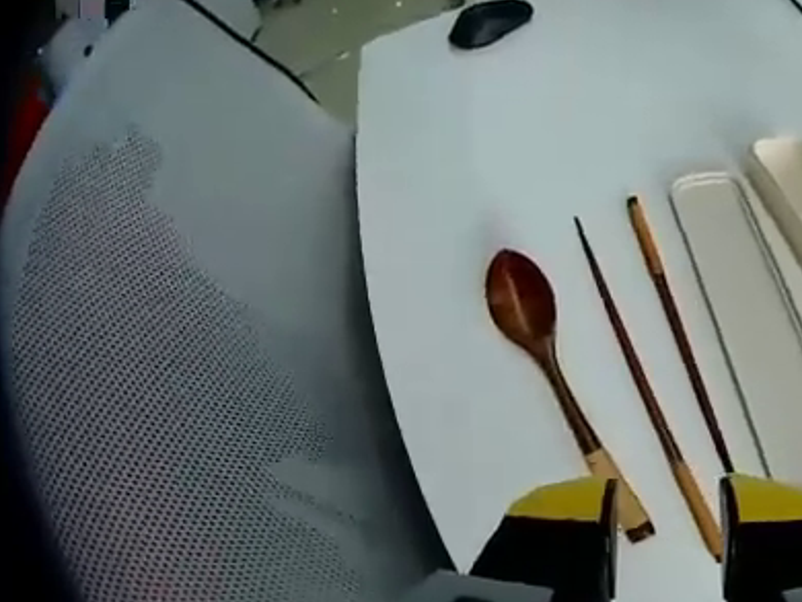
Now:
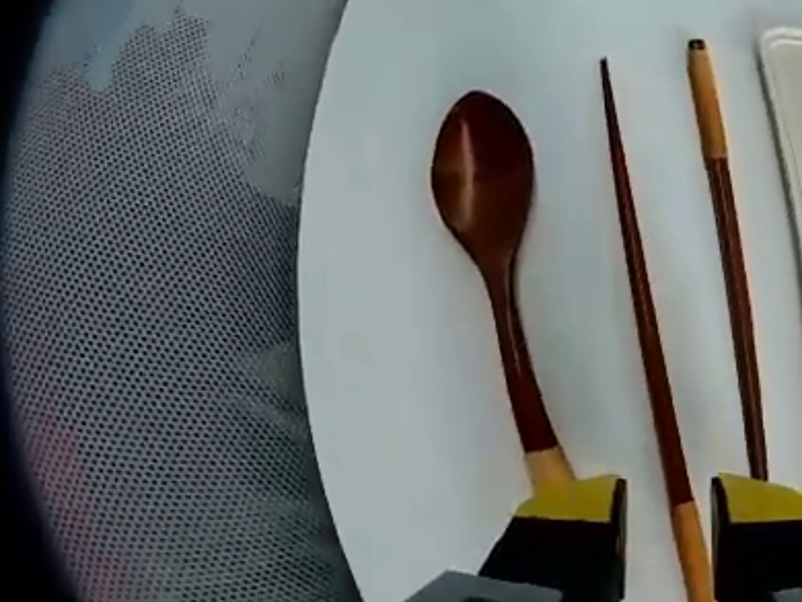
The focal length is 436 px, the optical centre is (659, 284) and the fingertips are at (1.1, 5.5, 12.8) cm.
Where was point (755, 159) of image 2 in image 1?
[680, 269]
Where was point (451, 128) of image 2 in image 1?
[495, 276]
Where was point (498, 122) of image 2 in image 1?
[525, 268]
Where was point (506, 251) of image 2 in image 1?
[549, 343]
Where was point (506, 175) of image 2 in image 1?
[537, 298]
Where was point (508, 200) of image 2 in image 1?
[543, 314]
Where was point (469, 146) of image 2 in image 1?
[512, 285]
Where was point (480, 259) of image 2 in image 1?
[533, 350]
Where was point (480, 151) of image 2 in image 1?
[519, 287]
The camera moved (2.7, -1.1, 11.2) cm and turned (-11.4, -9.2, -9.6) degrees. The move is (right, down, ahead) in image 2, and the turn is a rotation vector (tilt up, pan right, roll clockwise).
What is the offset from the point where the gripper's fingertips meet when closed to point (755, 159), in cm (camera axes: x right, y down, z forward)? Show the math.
Match in image 1: (680, 269)
Lens distortion: too large to triangulate
Depth ≈ 16.0 cm
Right of the camera ≈ 3.7 cm
Down from the camera ≈ -4.8 cm
From the fingertips = (right, down, depth) - fingertips = (3.7, -4.8, 16.0) - (1.1, 5.5, 12.8) = (2.6, -10.3, 3.2) cm
Is that point where the fingertips would close? no
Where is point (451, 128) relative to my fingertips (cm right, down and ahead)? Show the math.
Match in image 1: (495, 276)
Lens distortion: too large to triangulate
Depth ≈ 14.3 cm
Right of the camera ≈ -7.8 cm
Down from the camera ≈ -5.9 cm
From the fingertips = (right, down, depth) - fingertips = (-7.8, -5.9, 14.3) - (1.1, 5.5, 12.8) = (-8.9, -11.4, 1.5) cm
Is that point where the fingertips would close? no
